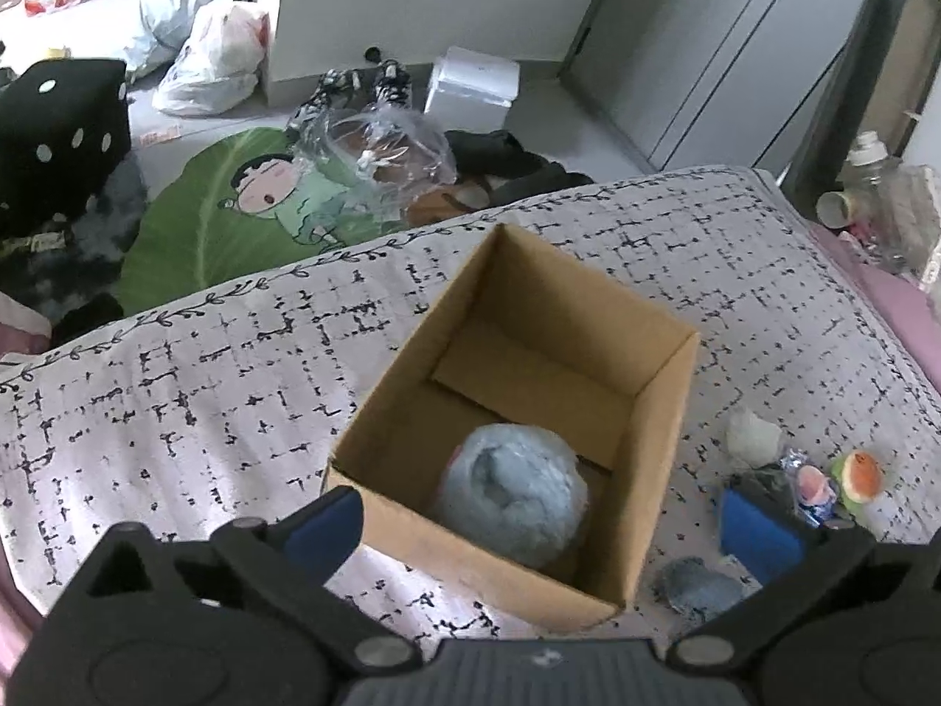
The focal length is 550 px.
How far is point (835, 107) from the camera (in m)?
0.66
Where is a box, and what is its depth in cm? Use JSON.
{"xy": [471, 88], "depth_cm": 114.4}
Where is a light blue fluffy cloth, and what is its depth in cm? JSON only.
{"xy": [512, 491], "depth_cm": 27.8}
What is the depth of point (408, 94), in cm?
112.7
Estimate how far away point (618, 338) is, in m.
0.37
